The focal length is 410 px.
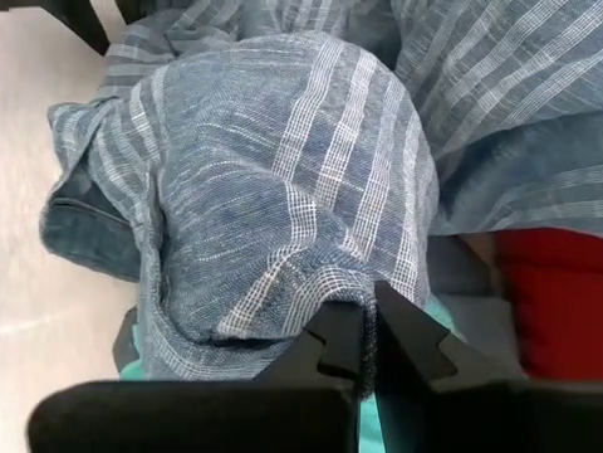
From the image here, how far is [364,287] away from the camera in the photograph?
3.58 inches

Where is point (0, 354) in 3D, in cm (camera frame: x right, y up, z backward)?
(-23.9, -10.2, -33.4)

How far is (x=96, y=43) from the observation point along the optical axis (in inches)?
12.88

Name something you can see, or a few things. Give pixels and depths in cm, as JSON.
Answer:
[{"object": "striped cloth", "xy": [346, 296], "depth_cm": 8.8}]

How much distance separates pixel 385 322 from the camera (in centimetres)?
8.0

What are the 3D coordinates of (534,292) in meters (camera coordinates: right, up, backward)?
(0.180, -0.051, -0.304)

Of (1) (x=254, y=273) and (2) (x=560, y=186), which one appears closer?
(1) (x=254, y=273)

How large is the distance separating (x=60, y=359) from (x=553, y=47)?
39.8cm

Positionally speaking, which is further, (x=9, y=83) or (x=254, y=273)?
(x=9, y=83)

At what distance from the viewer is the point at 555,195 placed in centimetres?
22.5

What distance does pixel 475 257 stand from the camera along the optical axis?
0.338 m

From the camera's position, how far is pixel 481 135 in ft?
0.746

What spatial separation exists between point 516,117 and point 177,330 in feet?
0.637

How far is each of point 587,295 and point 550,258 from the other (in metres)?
0.039

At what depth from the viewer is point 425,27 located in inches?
9.54

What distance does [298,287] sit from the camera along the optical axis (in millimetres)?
95

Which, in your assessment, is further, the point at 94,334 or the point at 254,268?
the point at 94,334

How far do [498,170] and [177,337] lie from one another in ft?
0.748
